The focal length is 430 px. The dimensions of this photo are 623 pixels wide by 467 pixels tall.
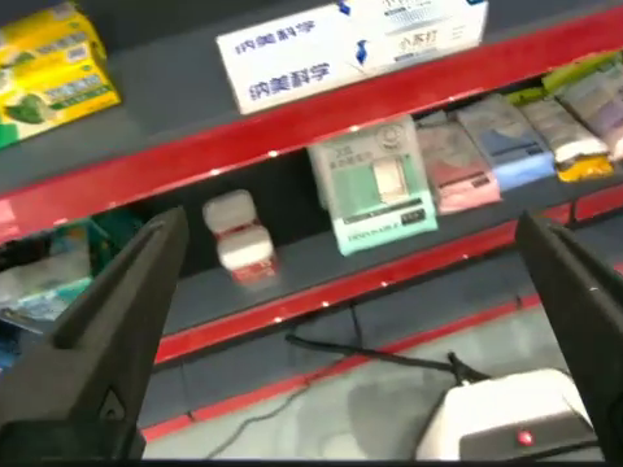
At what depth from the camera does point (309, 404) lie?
3.588 feet

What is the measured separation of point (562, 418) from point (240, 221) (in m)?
0.739

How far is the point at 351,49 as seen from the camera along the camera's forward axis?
344mm

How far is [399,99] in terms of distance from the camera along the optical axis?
38.6 centimetres

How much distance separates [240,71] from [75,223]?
1.226 feet

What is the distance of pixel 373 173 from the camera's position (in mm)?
697

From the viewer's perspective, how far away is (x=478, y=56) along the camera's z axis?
372 mm

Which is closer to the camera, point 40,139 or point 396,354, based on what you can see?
point 40,139

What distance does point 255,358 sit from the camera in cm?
98.5

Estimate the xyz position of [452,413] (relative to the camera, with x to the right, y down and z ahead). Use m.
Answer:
(0.288, 0.367, 0.846)

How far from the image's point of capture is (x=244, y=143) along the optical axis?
37.6 cm

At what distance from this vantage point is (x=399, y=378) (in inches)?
43.22

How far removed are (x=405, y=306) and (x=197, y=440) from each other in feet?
2.073

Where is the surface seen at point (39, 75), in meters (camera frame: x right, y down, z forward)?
(-0.220, -0.128, 0.350)

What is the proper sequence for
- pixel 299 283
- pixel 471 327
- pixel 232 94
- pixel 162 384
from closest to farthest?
pixel 232 94 → pixel 299 283 → pixel 162 384 → pixel 471 327

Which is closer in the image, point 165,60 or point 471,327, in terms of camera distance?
point 165,60

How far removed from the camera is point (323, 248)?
2.407 ft

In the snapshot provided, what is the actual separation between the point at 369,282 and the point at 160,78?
460mm

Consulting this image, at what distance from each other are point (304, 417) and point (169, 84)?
929 millimetres

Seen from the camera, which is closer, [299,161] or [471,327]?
[299,161]

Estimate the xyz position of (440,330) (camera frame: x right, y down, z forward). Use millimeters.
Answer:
(321, 241, 1034)

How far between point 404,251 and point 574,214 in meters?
0.334

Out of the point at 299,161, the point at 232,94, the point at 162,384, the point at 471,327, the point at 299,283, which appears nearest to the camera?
the point at 232,94
